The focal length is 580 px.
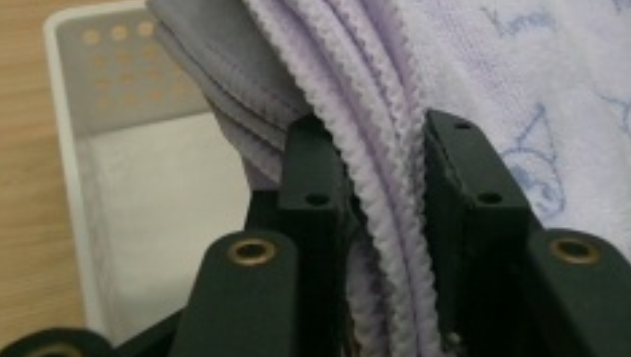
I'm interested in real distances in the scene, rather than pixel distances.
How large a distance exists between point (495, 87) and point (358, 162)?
4.5 centimetres

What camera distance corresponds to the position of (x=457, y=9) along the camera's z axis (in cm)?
11.9

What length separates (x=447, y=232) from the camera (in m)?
0.082

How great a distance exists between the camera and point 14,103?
1.228ft

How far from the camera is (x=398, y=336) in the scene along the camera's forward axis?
0.287 ft

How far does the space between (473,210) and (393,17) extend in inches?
1.43

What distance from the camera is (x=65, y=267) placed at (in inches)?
11.77

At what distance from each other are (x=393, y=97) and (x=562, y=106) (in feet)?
0.177

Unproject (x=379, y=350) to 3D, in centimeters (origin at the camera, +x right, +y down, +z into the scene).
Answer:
(1.0, 2.6, 9.1)

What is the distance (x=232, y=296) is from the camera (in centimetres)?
6.2

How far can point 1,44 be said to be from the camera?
413 mm

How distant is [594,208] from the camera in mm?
117

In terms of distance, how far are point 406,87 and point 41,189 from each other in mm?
292

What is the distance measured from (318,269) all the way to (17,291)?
260 millimetres

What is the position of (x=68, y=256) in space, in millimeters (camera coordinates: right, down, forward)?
(-127, 40, 304)

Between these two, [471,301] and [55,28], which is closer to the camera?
[471,301]

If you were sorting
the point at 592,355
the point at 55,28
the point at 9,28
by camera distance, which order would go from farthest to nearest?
1. the point at 9,28
2. the point at 55,28
3. the point at 592,355

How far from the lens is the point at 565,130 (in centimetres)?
12.3

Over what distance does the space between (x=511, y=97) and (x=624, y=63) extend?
53mm

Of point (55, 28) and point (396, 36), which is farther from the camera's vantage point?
point (55, 28)

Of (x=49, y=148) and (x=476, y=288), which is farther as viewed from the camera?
(x=49, y=148)

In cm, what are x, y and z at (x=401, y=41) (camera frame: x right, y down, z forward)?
(1.4, -2.2, 9.3)

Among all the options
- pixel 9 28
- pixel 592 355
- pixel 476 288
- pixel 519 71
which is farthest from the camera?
pixel 9 28
